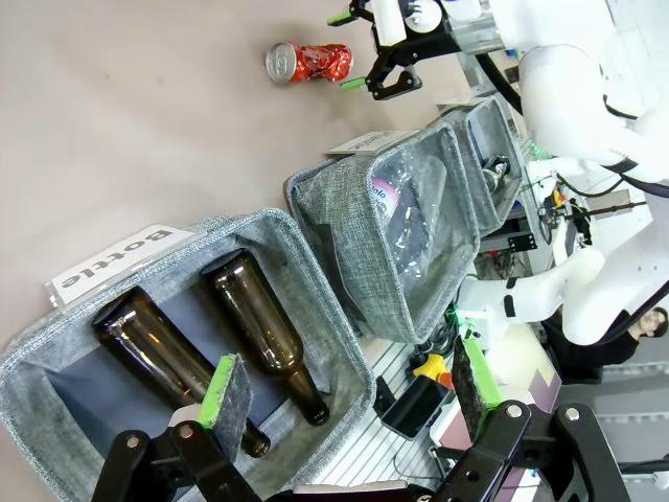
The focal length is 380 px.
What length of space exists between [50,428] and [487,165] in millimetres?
893

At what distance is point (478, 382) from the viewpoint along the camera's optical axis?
108 millimetres

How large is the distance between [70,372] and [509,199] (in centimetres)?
82.2

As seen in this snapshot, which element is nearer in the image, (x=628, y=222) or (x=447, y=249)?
(x=447, y=249)

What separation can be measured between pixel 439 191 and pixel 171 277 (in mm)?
450

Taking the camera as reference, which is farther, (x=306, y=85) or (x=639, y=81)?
(x=639, y=81)

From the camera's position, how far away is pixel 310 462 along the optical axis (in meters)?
0.31

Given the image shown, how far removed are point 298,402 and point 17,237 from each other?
30.5 cm

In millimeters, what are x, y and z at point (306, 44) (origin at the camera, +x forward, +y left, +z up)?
(484, 40, 303)

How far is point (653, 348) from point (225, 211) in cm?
406.0

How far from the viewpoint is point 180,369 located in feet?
0.90

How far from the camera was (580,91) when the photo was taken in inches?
11.55

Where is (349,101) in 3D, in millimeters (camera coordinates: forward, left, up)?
(534, -23, 230)

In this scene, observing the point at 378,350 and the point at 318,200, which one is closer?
the point at 318,200

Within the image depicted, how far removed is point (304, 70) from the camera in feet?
1.37

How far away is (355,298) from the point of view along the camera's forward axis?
42.4cm

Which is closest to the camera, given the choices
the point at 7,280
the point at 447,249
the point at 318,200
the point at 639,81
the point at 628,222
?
the point at 7,280

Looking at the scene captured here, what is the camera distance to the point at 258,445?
0.32 meters

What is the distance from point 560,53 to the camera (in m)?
0.29

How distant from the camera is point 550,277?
78.8 centimetres

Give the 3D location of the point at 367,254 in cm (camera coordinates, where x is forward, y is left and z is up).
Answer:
(38.6, -3.4, 0.2)

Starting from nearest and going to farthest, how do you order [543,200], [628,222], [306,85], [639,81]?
1. [306,85]
2. [543,200]
3. [639,81]
4. [628,222]

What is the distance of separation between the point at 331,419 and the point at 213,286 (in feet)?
0.59
